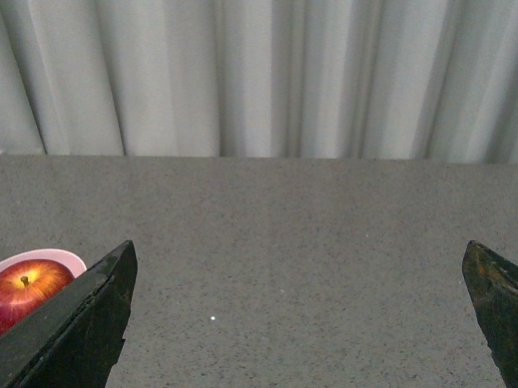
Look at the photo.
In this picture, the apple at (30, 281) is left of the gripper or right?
left
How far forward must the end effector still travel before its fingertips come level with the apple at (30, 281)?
approximately 175 millimeters
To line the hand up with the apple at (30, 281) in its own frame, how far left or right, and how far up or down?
215 millimeters left, 201 millimeters down
